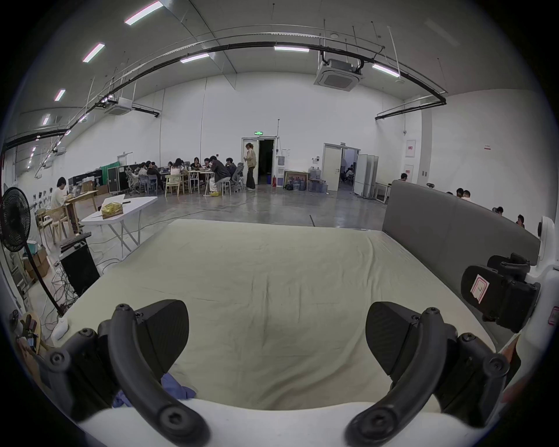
(1) For this image, determine the depth of the spot at (218, 177). No need to be exact.
Solution: 15 feet
(2) I'm trying to figure out if the spot at (293, 336) or the spot at (224, 139) is closer to the camera. Which?
Solution: the spot at (293, 336)
(3) Looking at this photo, is the spot at (303, 237) farther from the camera than the spot at (136, 190)?
Solution: no
(4) Could you estimate how far the spot at (359, 123) is from the camera? No need to be exact.
Solution: 20 feet
(5) Where along the depth axis is the spot at (162, 105), counting from the camera? No need to be exact.
Solution: 18 feet
(6) Determine the distance from the spot at (218, 177) to the spot at (162, 105). No need to be exact.
Solution: 20 feet
